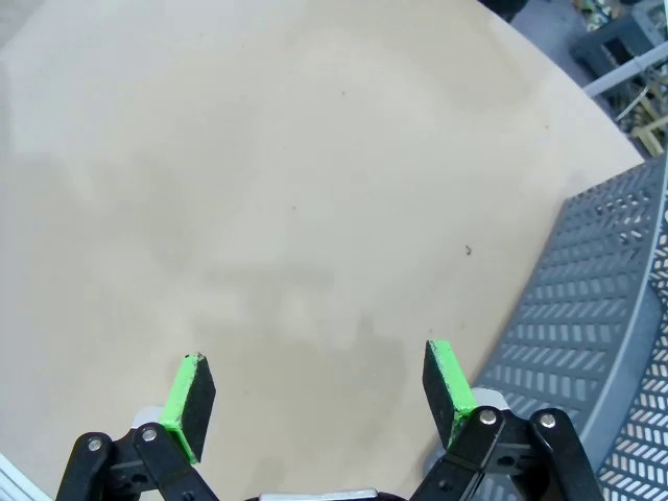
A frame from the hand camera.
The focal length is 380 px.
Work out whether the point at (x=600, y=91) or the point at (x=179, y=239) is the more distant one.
The point at (x=600, y=91).
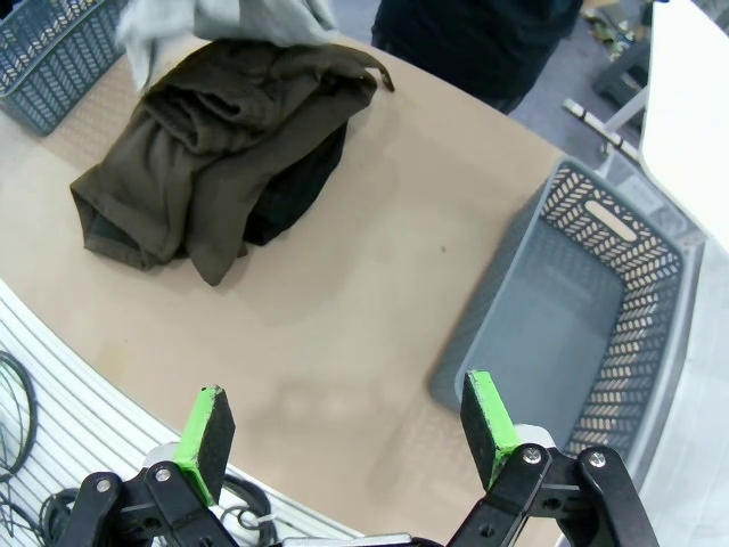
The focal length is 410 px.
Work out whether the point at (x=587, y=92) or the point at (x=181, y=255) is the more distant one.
The point at (x=587, y=92).
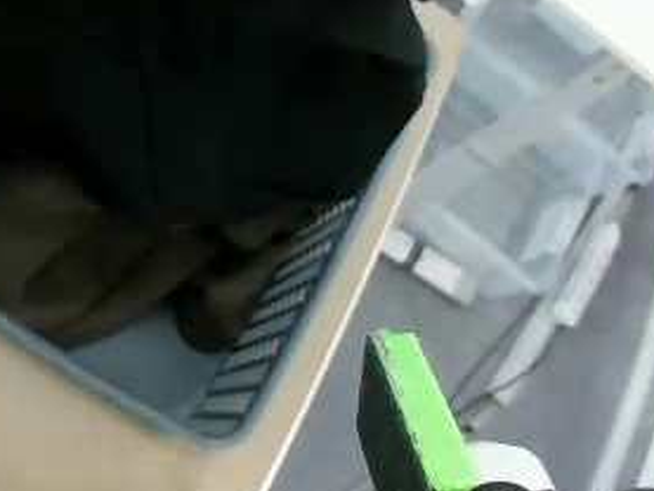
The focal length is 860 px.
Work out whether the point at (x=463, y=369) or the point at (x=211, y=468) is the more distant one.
The point at (x=463, y=369).
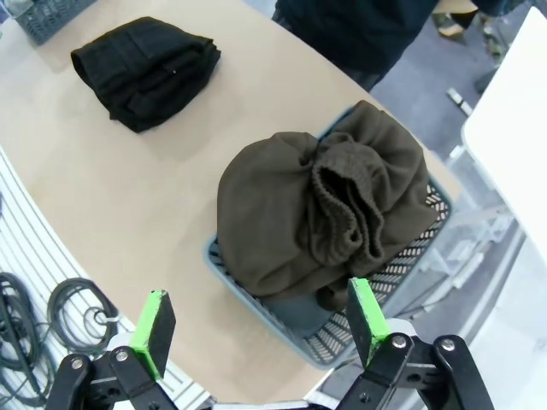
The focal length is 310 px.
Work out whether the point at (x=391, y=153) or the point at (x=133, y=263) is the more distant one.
The point at (x=133, y=263).
